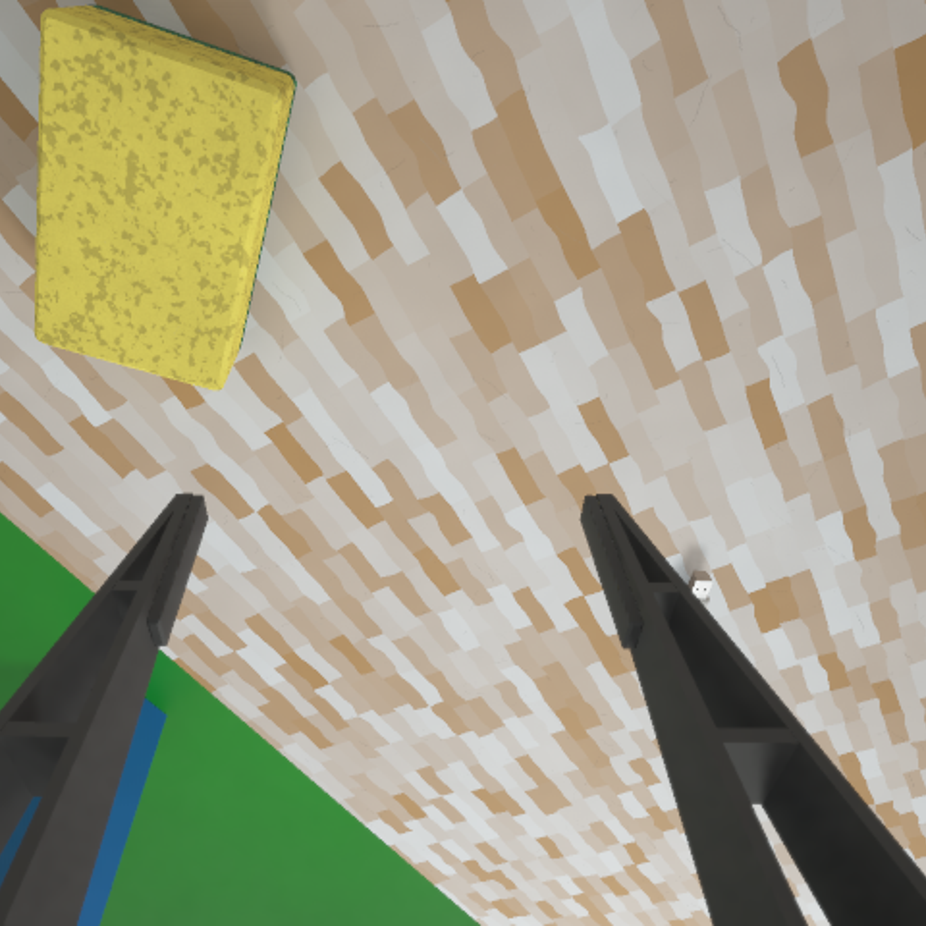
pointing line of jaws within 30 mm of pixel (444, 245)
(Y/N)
Y

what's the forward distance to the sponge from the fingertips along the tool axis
approximately 108 mm

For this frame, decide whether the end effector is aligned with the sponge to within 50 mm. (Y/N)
N

